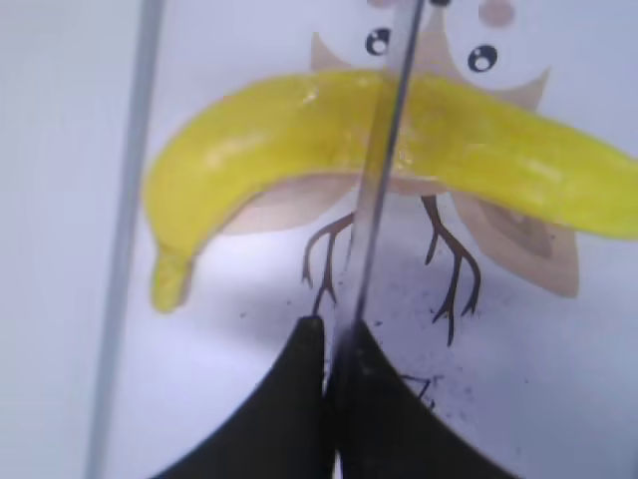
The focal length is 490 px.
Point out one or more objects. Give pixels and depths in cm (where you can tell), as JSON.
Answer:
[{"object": "banana", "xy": [269, 130], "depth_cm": 15.9}, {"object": "thin blade", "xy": [383, 170]}]

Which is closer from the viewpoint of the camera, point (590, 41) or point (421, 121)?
point (421, 121)

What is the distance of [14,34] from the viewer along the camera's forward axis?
0.647 ft

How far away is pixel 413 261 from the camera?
19.1 centimetres

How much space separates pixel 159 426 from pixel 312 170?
0.402 feet

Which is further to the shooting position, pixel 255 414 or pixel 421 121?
pixel 421 121

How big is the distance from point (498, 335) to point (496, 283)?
0.067ft

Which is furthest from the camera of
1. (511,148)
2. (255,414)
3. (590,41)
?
(590,41)

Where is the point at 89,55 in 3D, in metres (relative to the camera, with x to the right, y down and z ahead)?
(-0.093, -0.067, 0.197)

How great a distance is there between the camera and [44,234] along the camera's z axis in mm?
202

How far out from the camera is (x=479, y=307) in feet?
0.627

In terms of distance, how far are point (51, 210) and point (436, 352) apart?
0.542 ft

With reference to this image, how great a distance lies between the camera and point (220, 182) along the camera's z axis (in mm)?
164

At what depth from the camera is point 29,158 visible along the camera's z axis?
20.1 centimetres

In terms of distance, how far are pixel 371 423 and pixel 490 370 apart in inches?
5.26

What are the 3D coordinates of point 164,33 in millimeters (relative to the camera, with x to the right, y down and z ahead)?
(-61, -75, 192)

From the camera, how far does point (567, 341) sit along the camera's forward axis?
7.50 inches

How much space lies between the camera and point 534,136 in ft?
0.516
